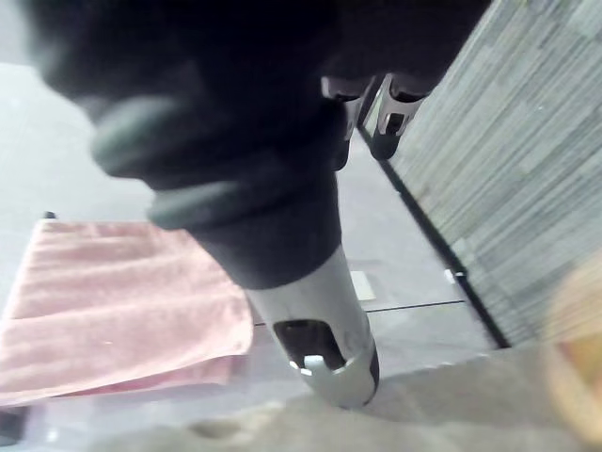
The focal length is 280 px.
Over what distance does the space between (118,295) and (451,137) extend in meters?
0.990

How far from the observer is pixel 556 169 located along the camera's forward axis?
2.110ft

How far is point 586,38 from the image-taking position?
549mm

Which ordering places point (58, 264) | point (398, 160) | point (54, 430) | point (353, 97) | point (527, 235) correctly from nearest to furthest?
point (353, 97)
point (54, 430)
point (58, 264)
point (527, 235)
point (398, 160)

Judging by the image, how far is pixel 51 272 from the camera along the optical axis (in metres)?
0.525

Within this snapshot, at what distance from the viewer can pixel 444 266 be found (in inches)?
27.57

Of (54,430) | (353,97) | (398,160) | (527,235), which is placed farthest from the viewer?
(398,160)

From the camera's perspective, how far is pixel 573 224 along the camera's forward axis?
624 mm

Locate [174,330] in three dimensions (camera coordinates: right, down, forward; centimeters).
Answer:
(-20.2, 15.8, 48.1)

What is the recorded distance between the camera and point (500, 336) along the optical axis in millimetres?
601

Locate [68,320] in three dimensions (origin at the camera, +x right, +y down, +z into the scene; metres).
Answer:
(-0.377, 0.140, 0.471)

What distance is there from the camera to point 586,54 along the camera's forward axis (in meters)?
0.554

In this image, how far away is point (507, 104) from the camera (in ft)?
2.388

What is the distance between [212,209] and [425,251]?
752 millimetres

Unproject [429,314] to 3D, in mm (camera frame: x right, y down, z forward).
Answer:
(294, 169, 614)

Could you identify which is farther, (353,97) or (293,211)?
(353,97)

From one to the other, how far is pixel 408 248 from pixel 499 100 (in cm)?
46.3

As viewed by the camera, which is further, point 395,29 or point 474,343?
point 474,343

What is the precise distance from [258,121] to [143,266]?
60.0 centimetres

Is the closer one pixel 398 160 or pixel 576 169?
pixel 576 169

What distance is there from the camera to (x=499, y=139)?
0.759 meters

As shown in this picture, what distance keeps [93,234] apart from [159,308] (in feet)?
0.832

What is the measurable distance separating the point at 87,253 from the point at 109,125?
2.083 feet
